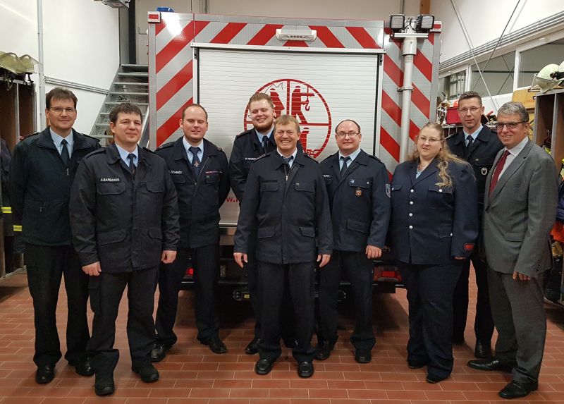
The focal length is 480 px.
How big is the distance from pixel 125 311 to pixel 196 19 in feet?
9.09

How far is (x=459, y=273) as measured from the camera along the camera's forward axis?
3186 millimetres

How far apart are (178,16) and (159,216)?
157cm

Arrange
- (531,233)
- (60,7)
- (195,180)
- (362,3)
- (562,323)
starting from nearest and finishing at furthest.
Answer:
(531,233), (195,180), (562,323), (60,7), (362,3)

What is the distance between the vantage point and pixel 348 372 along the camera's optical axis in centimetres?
333

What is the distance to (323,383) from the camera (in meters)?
3.16

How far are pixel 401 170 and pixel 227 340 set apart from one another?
6.36 feet

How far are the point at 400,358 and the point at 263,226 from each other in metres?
1.48

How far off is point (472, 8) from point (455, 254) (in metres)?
8.13

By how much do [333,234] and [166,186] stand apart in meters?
1.20

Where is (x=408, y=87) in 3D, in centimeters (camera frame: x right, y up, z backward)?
(97, 88, -364)

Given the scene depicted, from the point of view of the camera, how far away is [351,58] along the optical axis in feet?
12.0

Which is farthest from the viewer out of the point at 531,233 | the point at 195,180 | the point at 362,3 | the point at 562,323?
the point at 362,3

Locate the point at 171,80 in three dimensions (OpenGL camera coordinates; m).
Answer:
(-0.84, 0.93, -3.64)

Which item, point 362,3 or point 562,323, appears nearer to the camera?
point 562,323

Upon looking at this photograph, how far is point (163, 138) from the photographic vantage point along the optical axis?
3717 mm

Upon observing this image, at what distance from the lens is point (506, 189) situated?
2.99m

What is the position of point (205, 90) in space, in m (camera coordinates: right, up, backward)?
(-0.59, 0.85, -3.64)

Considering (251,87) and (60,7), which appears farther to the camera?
(60,7)

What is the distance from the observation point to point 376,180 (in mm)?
3297

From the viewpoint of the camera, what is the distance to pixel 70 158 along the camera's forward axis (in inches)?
120

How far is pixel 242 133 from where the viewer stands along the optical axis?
139 inches
